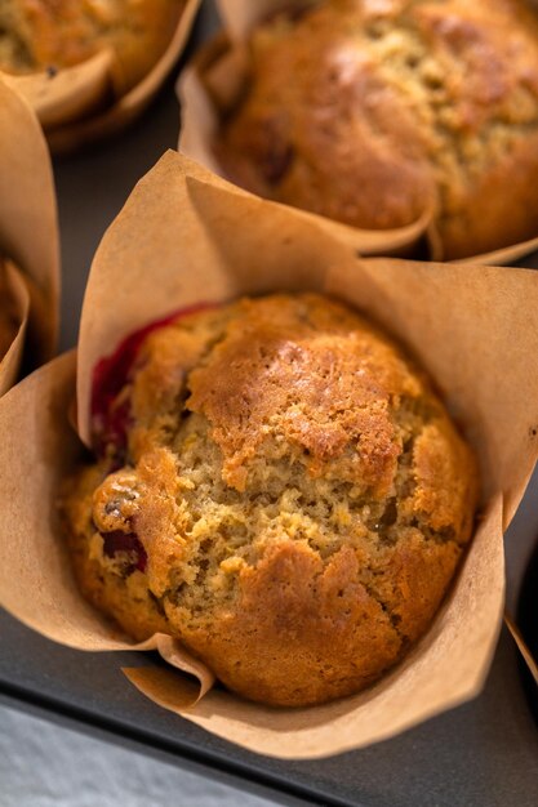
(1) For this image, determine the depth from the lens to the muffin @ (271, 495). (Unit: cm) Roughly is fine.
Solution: The muffin @ (271, 495) appears at a camera distance of 24 cm.
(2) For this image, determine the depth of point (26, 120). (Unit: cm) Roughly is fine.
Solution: Point (26, 120) appears at a camera distance of 25 cm.
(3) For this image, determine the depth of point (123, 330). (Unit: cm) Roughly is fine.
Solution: Point (123, 330) appears at a camera distance of 26 cm.
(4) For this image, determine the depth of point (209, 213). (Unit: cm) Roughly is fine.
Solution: Point (209, 213) appears at a camera distance of 26 cm.
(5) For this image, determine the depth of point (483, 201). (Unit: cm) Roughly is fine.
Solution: Point (483, 201) appears at a camera distance of 28 cm.
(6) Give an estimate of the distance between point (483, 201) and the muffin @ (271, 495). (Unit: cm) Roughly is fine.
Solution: The estimated distance from the muffin @ (271, 495) to point (483, 201) is 7 cm.
